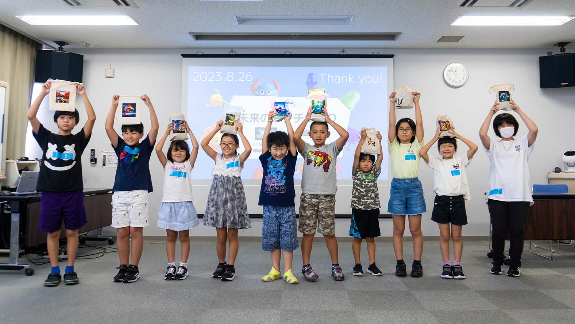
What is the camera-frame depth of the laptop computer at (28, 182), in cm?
353.9
